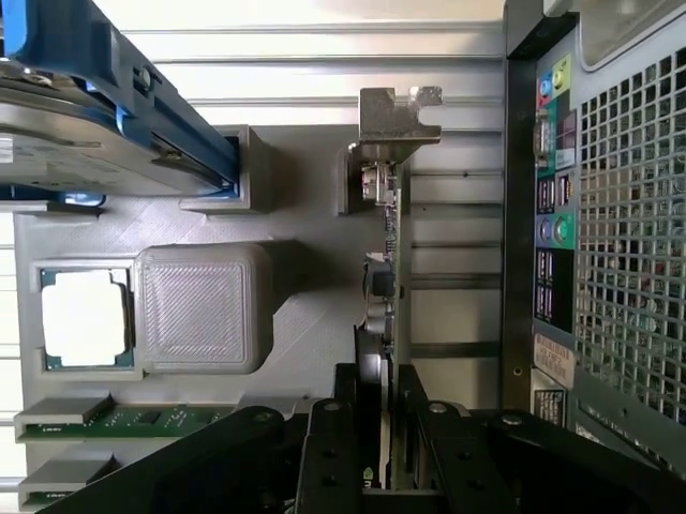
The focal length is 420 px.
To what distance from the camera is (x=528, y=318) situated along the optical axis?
22.1 cm

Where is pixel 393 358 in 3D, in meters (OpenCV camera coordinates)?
(0.017, 0.031, 0.138)

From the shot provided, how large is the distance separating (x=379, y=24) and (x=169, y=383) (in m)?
0.23

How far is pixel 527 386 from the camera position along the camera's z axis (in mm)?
223

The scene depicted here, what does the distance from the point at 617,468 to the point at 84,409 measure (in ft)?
0.77

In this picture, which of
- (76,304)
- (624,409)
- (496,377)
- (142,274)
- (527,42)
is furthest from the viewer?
(496,377)

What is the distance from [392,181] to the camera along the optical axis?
144mm

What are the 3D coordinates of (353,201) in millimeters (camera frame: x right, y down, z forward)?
(6, -31, 217)

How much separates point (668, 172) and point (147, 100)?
152mm

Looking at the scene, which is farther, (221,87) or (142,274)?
(221,87)

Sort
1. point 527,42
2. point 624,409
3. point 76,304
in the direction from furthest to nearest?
point 76,304 → point 527,42 → point 624,409

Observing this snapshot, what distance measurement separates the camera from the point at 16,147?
0.12 meters

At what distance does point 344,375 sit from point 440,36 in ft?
0.64

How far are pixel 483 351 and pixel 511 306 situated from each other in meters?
0.04

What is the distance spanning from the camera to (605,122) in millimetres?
159

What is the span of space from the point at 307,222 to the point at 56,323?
142 millimetres

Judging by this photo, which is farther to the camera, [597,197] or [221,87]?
[221,87]

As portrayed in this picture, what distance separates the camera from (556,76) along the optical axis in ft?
0.63

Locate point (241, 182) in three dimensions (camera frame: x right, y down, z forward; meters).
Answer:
(-0.046, -0.036, 0.192)

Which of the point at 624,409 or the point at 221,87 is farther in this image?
the point at 221,87

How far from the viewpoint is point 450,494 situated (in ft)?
0.23

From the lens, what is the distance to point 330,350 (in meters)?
0.23

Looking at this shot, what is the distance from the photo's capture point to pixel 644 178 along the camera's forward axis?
0.456ft
